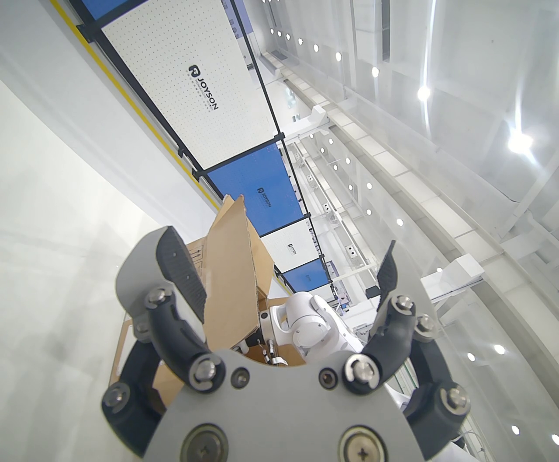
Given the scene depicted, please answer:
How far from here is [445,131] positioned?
4.955 m

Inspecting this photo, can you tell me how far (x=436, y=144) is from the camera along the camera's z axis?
17.383 feet

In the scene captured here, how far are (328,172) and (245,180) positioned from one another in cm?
680.4

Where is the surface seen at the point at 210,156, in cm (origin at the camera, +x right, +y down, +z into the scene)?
(-84.6, -84.7, 234.7)

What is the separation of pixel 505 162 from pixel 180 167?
20.086 feet

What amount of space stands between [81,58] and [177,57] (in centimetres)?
69.4

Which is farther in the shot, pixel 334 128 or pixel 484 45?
pixel 334 128

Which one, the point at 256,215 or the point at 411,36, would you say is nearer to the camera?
the point at 256,215

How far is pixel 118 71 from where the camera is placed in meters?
1.651

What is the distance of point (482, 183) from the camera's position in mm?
4599

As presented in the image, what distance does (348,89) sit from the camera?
705.3 centimetres

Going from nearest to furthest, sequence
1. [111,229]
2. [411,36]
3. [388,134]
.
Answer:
[111,229] < [411,36] < [388,134]

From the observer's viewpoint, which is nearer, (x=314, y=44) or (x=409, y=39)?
(x=409, y=39)

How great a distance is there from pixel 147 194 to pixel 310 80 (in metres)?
9.455

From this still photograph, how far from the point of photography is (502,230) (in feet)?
15.291

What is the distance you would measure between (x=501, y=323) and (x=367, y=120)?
6.883 m

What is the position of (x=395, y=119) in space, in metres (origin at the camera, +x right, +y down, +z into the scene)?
(3.248, -3.296, 6.022)

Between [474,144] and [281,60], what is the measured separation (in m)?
8.385

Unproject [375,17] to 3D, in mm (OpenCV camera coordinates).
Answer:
(2245, -5349, 4806)

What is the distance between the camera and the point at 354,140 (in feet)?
23.386

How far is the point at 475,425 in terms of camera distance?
16.791 ft

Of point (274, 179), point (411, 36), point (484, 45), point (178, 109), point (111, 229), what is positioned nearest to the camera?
point (111, 229)

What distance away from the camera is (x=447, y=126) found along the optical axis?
4.860 m
